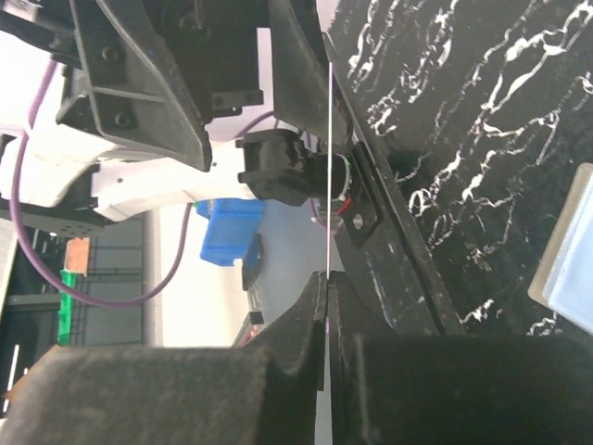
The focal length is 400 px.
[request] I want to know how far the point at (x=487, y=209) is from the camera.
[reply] 33.3 centimetres.
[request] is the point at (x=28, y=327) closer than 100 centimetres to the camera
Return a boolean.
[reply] False
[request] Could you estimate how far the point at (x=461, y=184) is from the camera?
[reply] Around 36.3 centimetres.
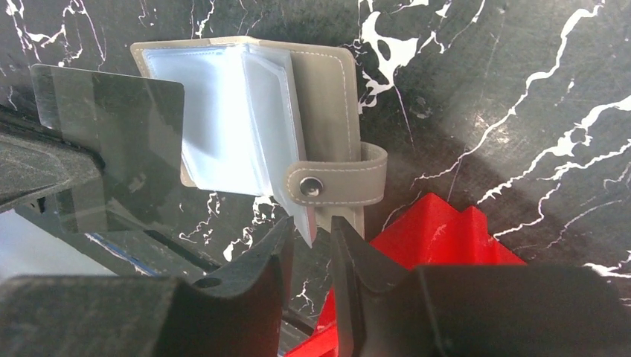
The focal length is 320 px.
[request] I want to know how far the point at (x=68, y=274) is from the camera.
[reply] 47.5 centimetres.
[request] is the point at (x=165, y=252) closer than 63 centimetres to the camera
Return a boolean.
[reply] True
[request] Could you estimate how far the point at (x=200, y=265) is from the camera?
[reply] Around 32.8 centimetres.
